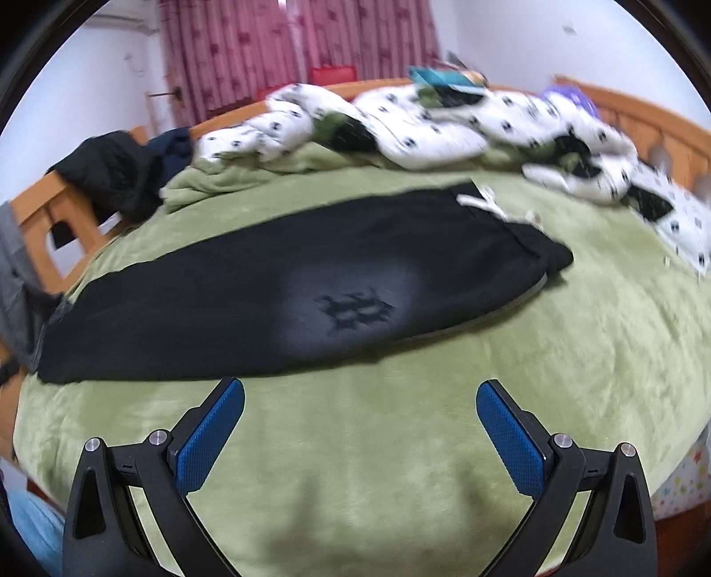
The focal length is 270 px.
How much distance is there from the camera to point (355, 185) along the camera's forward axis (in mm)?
579

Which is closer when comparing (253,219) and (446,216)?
(446,216)

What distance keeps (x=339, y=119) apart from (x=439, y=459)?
2.482 ft

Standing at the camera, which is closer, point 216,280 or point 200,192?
point 216,280

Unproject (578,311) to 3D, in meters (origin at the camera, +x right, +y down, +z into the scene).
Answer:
(0.249, 0.011, 0.241)

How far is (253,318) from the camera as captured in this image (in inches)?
10.67

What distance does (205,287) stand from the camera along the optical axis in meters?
0.33

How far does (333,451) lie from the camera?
0.18 m

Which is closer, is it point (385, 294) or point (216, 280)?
point (385, 294)

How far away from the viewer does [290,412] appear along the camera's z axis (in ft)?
0.70

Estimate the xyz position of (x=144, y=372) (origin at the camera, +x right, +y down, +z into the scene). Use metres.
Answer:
(-0.257, 0.084, 0.243)

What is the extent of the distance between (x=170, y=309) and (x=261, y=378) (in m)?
0.18

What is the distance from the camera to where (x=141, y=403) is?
0.22m

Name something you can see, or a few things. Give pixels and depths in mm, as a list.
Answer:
- white flowered quilt (422,128): 582 mm
- dark emblem (355,309): 266 mm

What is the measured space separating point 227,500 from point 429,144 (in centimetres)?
73.3

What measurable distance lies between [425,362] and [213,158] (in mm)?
845

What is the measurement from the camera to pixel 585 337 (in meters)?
0.21

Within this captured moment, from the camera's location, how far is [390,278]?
0.29 m
